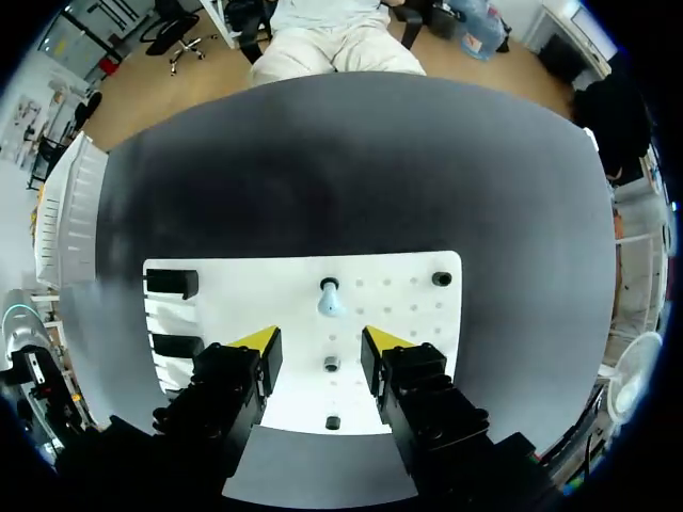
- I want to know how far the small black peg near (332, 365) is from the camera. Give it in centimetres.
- about 14.8 centimetres
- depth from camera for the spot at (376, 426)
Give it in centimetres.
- about 14.6 centimetres
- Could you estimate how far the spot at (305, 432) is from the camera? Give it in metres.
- about 0.152 metres
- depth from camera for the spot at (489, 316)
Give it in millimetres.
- about 150 millimetres
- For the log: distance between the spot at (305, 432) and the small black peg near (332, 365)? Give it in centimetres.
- about 8.5 centimetres
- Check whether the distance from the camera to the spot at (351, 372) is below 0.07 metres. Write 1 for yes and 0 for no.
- 0
